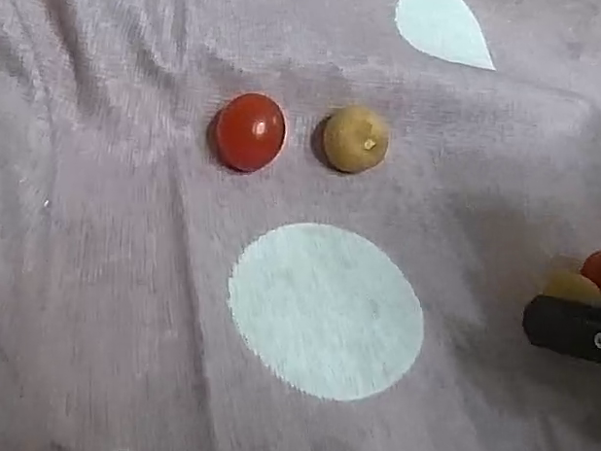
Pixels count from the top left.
the small tomato grasp width ... 28 millimeters.
3D distance between the yellow fruit at (x=571, y=287) and the small tomato at (x=247, y=133) ... 136 millimeters.
